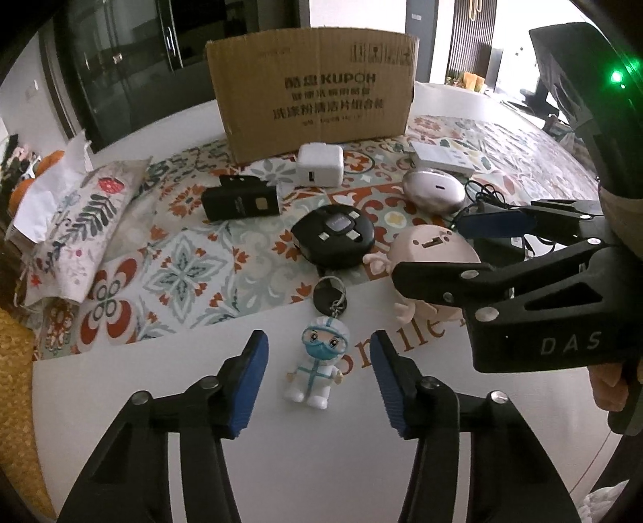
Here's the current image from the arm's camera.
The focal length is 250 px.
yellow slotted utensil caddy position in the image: No yellow slotted utensil caddy in this image.
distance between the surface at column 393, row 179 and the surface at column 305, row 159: 94 millimeters.
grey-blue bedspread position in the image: No grey-blue bedspread visible.
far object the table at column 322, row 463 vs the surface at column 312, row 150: The surface at column 312, row 150.
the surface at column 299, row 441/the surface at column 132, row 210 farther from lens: The surface at column 132, row 210.
